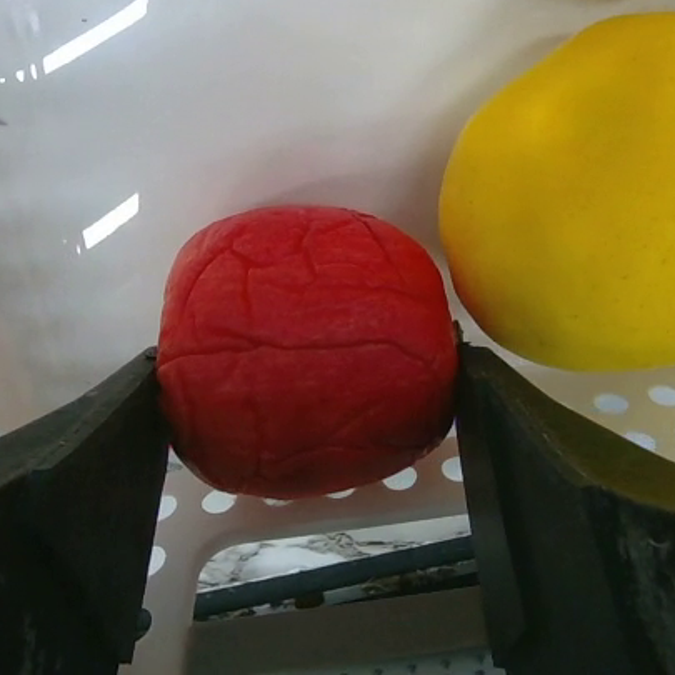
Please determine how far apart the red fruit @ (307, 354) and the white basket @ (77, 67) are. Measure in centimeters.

9.1 cm

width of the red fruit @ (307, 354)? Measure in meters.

0.056 m

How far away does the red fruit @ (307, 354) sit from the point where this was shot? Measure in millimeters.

117 mm

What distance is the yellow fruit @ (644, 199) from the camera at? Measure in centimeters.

11.3 cm

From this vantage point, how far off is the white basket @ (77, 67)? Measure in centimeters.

15.1 cm

